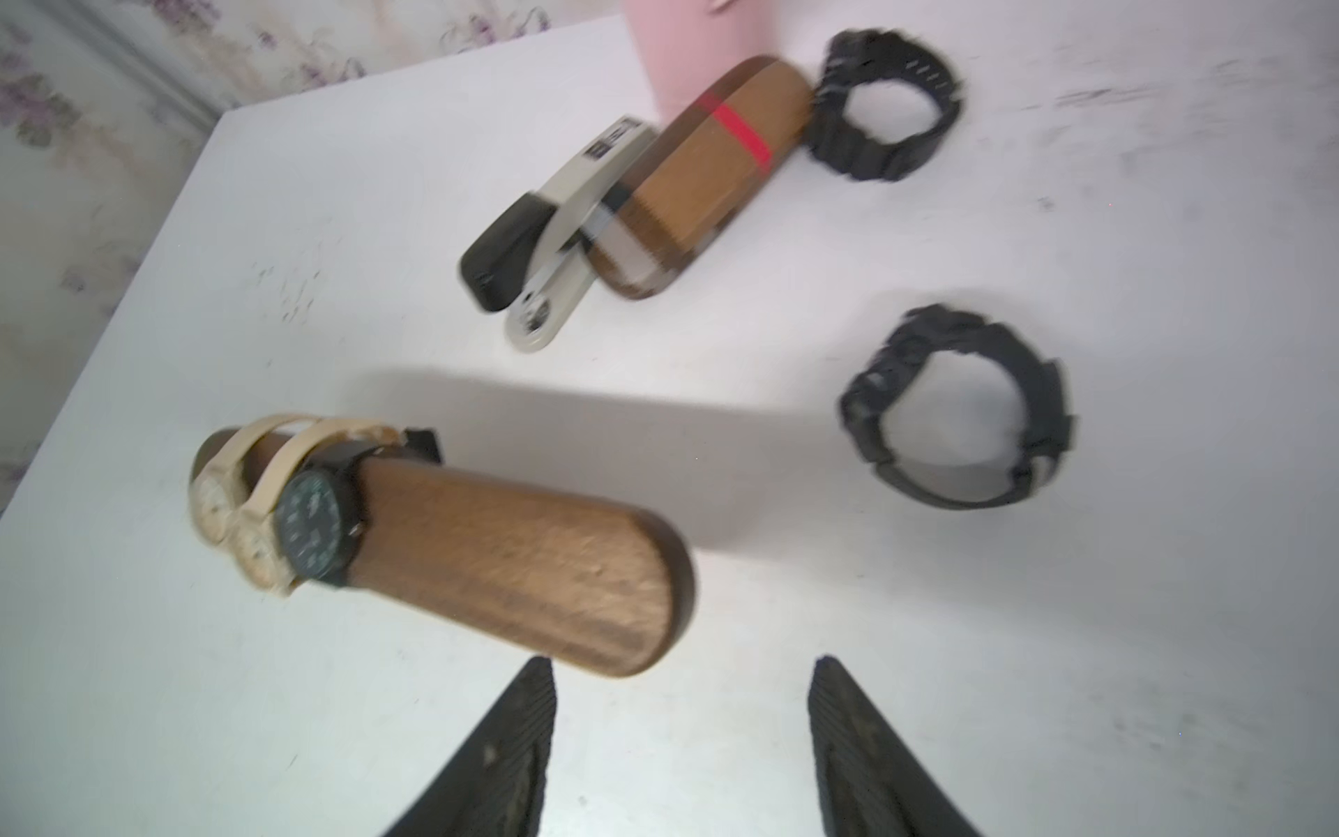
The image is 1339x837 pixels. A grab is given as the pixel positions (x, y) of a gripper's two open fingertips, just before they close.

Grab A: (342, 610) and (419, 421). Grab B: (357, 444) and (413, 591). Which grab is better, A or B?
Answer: A

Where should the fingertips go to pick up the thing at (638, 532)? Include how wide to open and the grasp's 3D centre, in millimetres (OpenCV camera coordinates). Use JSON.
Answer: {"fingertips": [[409, 635], [461, 446]], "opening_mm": 72, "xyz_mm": [-100, 47, 197]}

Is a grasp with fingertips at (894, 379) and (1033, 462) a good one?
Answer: No

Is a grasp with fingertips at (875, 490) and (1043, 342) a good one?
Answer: Yes

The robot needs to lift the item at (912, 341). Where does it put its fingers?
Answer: [[860, 362], [1080, 487]]

